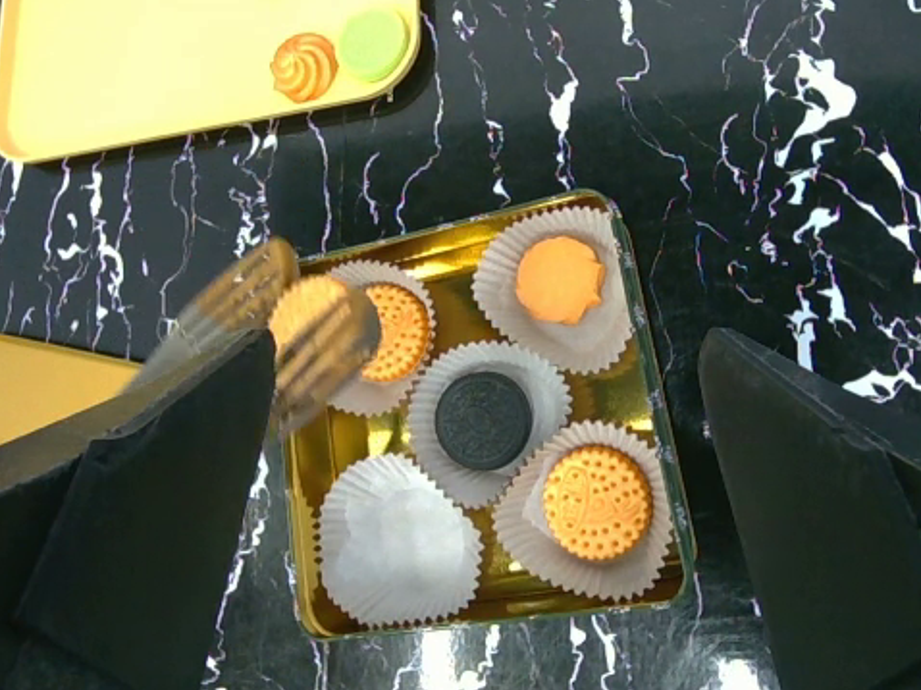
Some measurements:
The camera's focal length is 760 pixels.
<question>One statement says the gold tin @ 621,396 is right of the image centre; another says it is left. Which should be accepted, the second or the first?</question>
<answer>the first</answer>
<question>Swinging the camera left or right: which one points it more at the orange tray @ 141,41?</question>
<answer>left</answer>
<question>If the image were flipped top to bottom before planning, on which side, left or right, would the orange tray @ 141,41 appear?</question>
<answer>left</answer>
